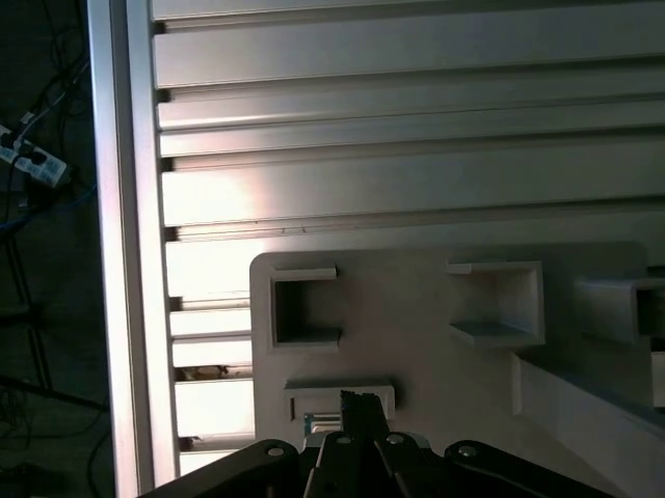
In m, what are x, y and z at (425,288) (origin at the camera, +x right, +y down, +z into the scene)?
(0.051, 0.019, 0.224)

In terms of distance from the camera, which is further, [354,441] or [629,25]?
[629,25]

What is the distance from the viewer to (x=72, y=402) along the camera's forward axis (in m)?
0.975

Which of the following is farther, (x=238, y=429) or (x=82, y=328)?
(x=82, y=328)

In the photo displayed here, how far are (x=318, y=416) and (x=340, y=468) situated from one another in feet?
0.405

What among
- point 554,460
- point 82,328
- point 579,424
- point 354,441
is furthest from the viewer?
point 82,328

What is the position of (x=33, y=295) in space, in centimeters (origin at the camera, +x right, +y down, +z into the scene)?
(-78.6, 10.6, 106.9)

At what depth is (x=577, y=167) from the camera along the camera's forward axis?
23.0 centimetres

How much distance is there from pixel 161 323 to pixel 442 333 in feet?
0.515

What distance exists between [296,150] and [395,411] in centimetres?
15.5

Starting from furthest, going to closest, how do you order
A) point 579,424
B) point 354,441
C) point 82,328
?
point 82,328
point 579,424
point 354,441

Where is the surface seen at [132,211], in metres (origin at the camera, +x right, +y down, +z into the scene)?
(-0.115, -0.025, 0.234)

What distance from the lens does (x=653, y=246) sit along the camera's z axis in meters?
0.229

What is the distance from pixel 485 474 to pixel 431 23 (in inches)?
9.01

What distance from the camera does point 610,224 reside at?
22.9 cm

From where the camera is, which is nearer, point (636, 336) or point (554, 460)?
point (636, 336)

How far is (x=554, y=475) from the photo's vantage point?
0.096 metres

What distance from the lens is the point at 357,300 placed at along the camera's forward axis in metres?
0.224

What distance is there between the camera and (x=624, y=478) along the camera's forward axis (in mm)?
140

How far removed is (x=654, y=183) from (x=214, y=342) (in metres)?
0.264

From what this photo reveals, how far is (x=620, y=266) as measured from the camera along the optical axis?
22.4cm

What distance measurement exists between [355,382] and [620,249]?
0.163 m

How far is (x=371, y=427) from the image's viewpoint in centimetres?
12.2
